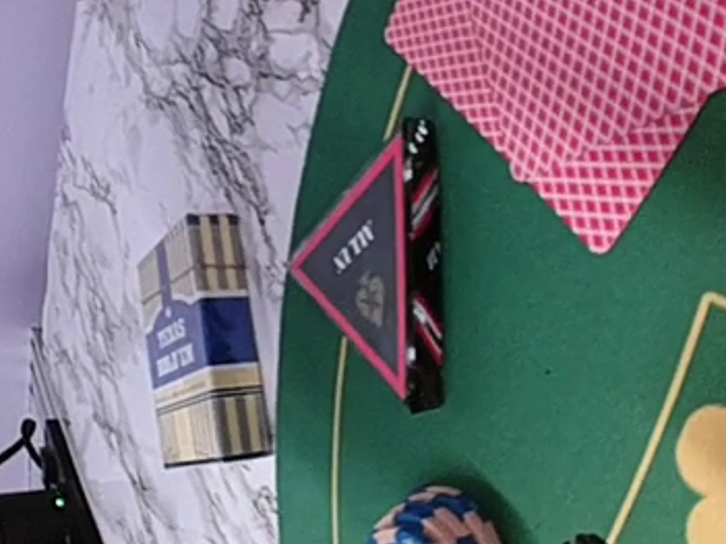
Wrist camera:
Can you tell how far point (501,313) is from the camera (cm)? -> about 15.4 cm
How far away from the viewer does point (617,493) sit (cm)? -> about 12.8 cm
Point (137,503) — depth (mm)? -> about 382 mm
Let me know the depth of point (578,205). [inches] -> about 5.3 in
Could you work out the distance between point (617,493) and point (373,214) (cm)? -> about 8.7 cm
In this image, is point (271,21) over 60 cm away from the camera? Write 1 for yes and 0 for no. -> 0
